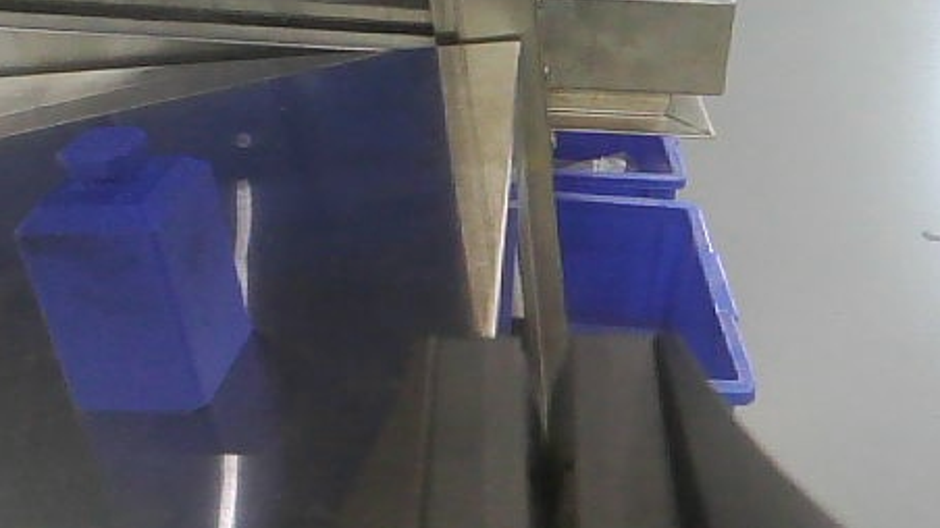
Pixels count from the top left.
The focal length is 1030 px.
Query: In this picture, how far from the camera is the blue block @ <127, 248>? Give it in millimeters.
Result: I'd estimate 312mm.
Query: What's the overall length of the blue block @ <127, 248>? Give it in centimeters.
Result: I'd put the blue block @ <127, 248> at 9.1cm.
